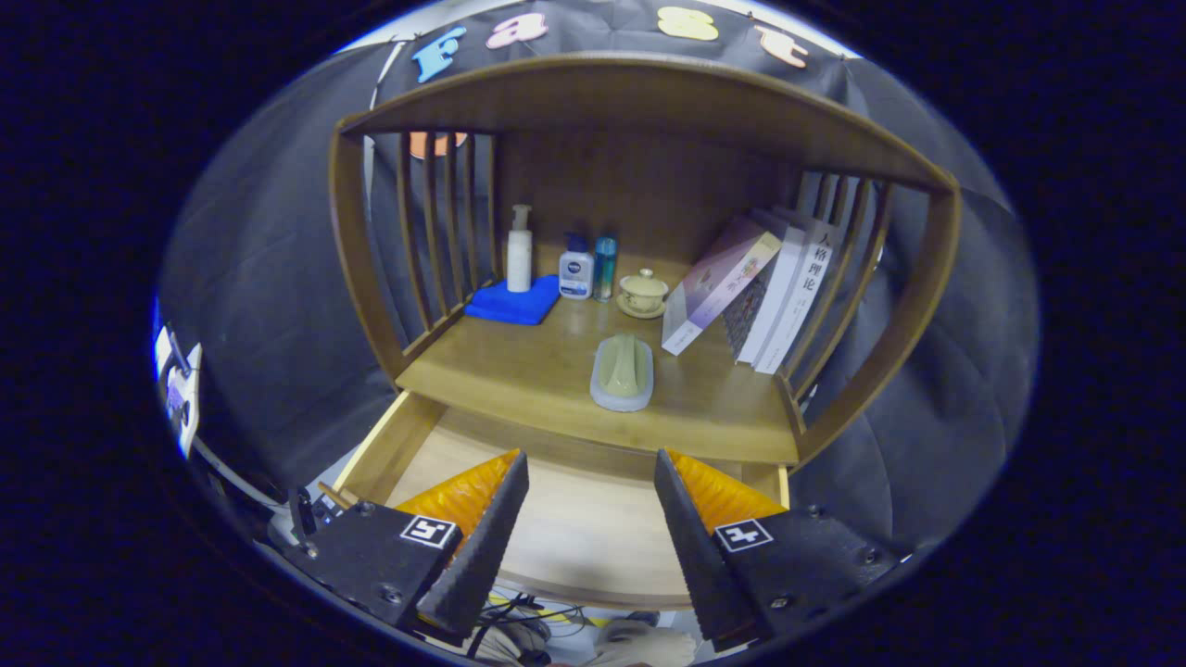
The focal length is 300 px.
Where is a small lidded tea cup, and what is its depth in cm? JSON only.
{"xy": [643, 292], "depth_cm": 47.8}
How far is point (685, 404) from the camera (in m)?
0.35
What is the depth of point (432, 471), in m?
0.34
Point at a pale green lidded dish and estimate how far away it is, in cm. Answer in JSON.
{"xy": [623, 371], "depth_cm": 32.6}
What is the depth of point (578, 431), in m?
0.31
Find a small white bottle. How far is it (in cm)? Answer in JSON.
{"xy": [576, 269], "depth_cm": 51.2}
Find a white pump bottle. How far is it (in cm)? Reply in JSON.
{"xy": [520, 250], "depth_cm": 50.5}
